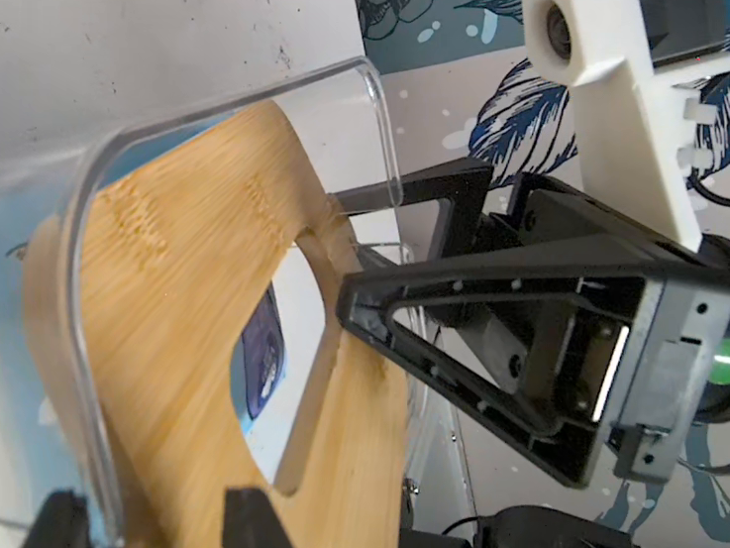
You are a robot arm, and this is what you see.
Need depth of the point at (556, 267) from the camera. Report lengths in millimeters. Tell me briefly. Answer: Estimated at 210 millimeters.
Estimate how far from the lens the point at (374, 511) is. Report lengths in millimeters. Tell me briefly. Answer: About 194 millimeters from the camera.
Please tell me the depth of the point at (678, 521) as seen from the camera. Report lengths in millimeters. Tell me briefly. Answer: Looks like 814 millimeters.
